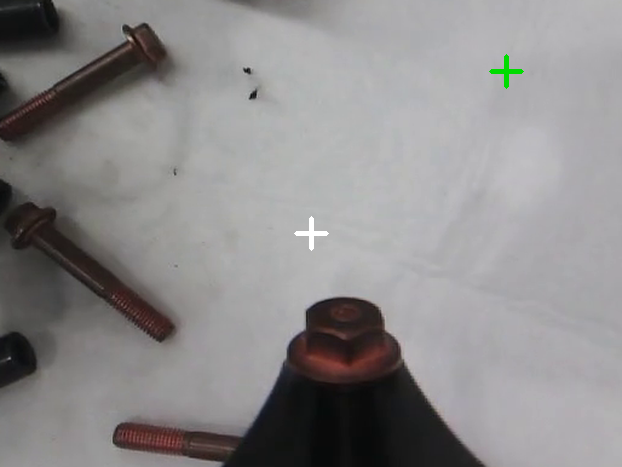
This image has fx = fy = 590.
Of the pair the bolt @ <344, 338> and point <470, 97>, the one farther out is point <470, 97>.
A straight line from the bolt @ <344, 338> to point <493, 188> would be 171 mm long.
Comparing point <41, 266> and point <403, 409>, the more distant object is point <41, 266>.
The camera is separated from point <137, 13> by 251 mm.
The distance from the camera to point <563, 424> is 239 mm.
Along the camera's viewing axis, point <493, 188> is 247 mm out.
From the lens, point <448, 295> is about 244 mm away.
